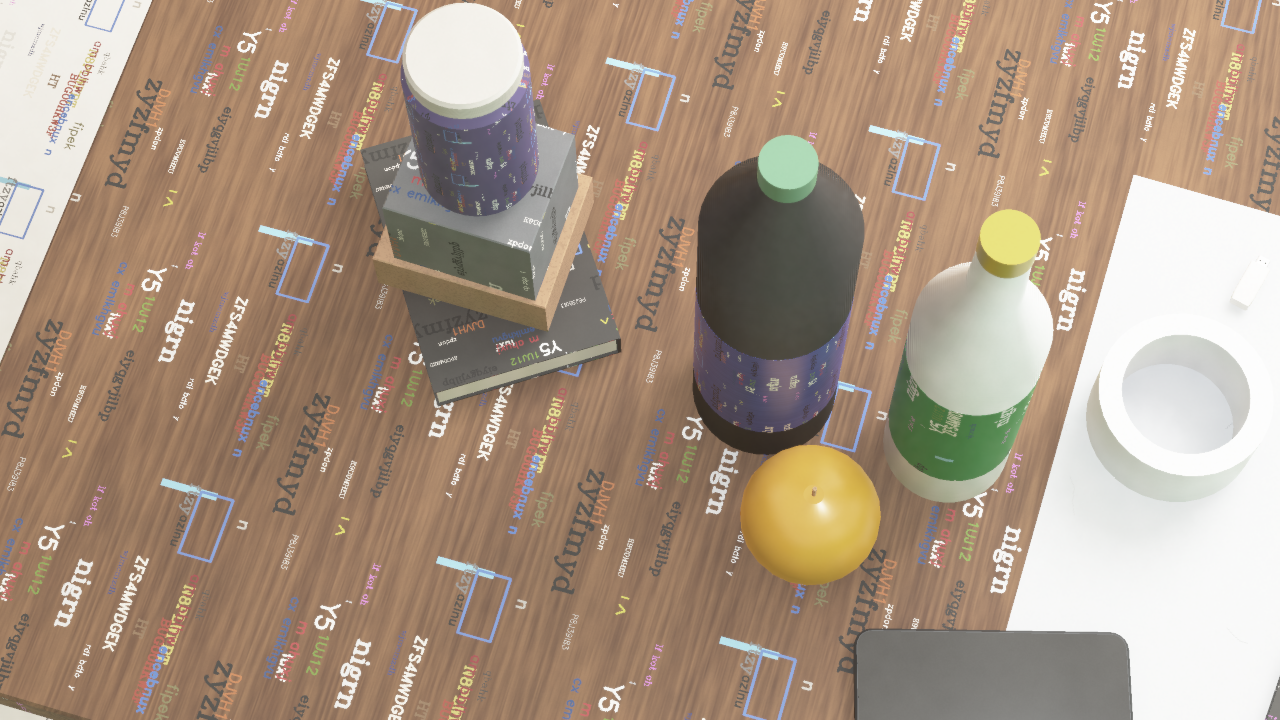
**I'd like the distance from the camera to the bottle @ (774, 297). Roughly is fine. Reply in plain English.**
The camera is 1.3 m from the bottle @ (774, 297).

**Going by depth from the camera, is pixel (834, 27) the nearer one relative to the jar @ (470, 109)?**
nope

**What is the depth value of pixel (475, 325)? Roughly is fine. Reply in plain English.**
Estimated at 1.5 m.

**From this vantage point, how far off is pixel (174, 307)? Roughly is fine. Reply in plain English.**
About 1.5 m from the camera.

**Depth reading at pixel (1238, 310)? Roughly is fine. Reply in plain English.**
Approximately 1.5 m.

